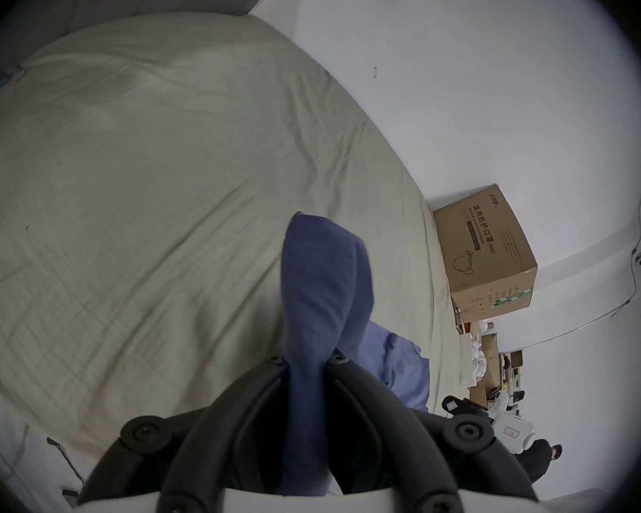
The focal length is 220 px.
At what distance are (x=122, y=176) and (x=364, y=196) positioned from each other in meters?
0.426

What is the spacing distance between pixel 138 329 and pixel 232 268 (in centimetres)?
9.4

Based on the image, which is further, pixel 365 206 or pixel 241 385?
pixel 365 206

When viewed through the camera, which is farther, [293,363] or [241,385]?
[293,363]

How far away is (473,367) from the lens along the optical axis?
32.38 inches

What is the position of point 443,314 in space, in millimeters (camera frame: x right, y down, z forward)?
(469, 216, 725)

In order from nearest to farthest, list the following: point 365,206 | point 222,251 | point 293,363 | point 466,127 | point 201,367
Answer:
point 293,363
point 201,367
point 222,251
point 365,206
point 466,127

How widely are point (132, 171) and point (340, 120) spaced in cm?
55.7

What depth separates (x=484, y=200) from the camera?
1062 millimetres

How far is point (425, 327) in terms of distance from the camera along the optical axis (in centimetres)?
51.7

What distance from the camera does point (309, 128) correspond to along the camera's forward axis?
0.377 metres

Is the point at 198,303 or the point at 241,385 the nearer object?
the point at 241,385

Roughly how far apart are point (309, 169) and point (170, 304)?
276 millimetres

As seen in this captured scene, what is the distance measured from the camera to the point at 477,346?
0.930m

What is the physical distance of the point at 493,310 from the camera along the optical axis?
1039mm

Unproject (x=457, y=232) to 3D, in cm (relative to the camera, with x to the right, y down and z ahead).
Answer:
(80.8, -14.1, 111.9)

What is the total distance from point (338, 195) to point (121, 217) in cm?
31.8

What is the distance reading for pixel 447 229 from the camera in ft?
3.863

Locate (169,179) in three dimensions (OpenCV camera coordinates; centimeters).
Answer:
(-13.3, -7.0, 15.4)

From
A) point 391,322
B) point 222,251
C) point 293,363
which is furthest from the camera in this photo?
point 391,322

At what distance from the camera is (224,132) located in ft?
0.714

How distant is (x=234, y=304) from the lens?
0.563ft

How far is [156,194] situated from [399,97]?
1068mm
